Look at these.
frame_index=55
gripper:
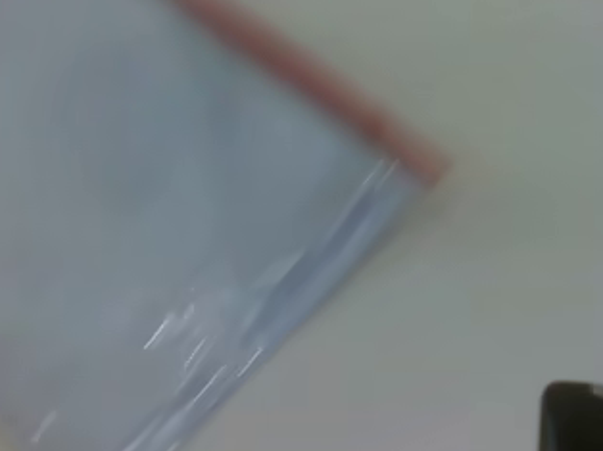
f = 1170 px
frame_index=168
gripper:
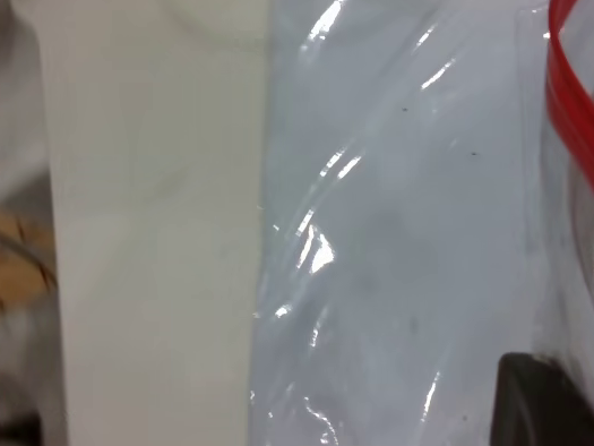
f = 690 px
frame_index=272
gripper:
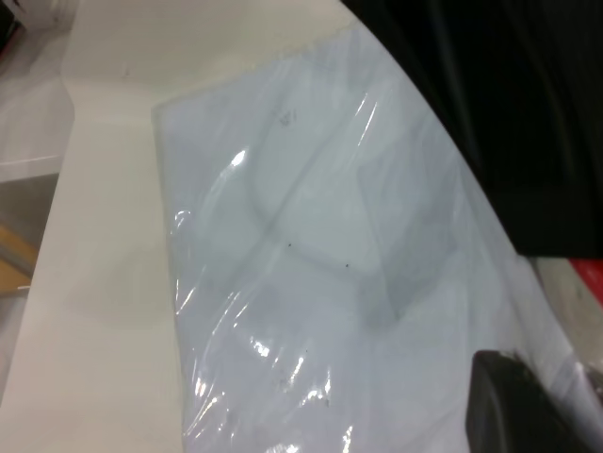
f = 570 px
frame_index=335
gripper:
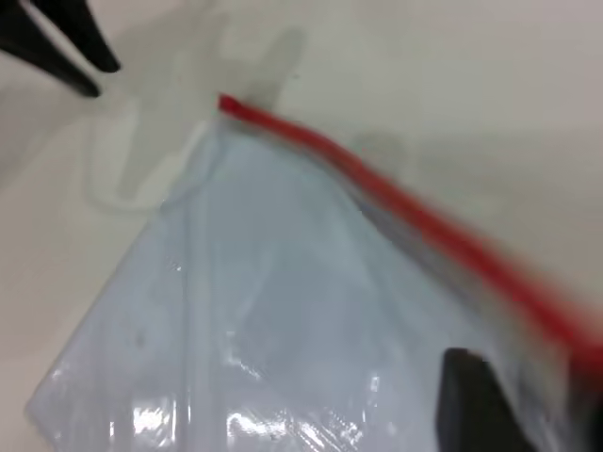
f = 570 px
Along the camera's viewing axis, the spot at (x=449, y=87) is 29.7 cm out.
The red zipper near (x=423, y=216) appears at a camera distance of 27.6 cm.
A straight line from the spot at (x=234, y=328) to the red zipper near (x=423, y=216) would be 11.6 cm long.
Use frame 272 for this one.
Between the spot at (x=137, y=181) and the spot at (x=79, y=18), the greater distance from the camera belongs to the spot at (x=79, y=18).
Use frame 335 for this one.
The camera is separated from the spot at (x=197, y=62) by 41.3 cm.
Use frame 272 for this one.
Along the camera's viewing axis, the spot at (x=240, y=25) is 39.9 cm out.
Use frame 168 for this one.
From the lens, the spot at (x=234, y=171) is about 30.7 cm away.
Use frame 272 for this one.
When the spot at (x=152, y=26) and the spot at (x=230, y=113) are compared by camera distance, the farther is the spot at (x=152, y=26).
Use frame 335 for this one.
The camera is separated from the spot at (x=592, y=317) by 22.2 cm.
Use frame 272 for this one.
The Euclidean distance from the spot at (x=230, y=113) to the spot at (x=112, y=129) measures 8.7 cm.
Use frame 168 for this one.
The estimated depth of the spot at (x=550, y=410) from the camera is 10.5 cm.
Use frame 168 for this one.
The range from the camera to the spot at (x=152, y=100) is 35.3 cm.
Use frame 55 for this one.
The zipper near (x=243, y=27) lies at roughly 62.4 cm from the camera.
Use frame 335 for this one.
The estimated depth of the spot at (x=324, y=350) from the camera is 27.6 cm.
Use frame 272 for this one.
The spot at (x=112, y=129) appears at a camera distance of 38.7 cm.
